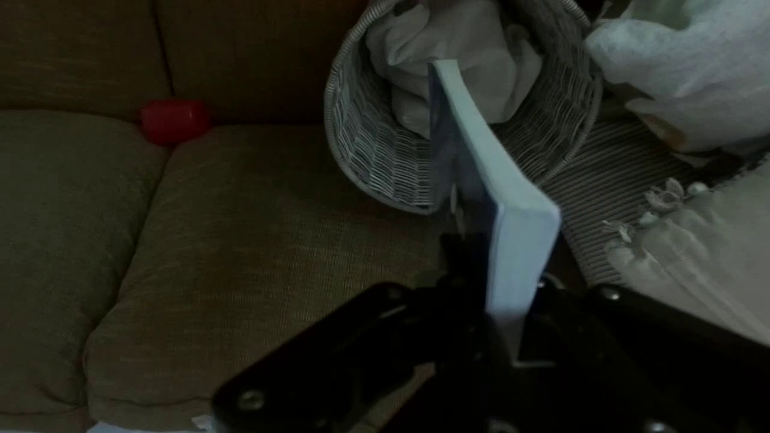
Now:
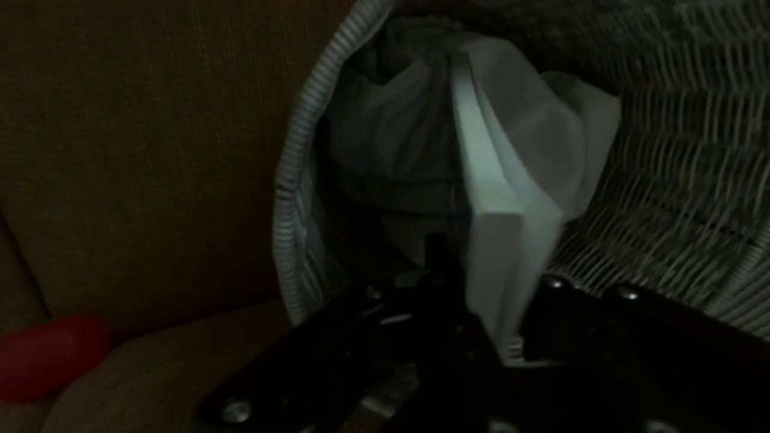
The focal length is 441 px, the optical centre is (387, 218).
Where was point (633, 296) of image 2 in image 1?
on the gripper
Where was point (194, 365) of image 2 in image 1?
[261, 149]
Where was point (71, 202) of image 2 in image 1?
[203, 24]
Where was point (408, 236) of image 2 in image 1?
[403, 105]
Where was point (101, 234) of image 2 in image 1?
[217, 51]
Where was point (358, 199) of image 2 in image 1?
[381, 73]
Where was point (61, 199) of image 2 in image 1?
[196, 21]
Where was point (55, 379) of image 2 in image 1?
[176, 135]
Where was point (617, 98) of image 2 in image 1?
[541, 56]
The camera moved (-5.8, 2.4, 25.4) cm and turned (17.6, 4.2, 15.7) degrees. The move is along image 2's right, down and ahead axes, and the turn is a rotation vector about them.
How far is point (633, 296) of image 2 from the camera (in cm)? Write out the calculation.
Match in image 1: it moves with the camera, so can't triangulate
Depth by eye ~ 11.8 cm
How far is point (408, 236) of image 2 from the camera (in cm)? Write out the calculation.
Match in image 1: (403, 105)
Lens distortion: small
With the camera's turn undone = (403, 105) rotated by (-17.6, -4.2, -15.7) degrees = (359, 245)
Disparity in x = 359 - 408 = -49 px
Pixels from centre = 359 - 387 = -28 px
Depth = (focal length * move right - pixels from centre * move ahead) / disparity = (441 * (-5.8) - (-28) * 25.4) / (-49) = (-2557.8 - (-711.2)) / (-49) = -1846.6 / (-49) = 37.7 cm
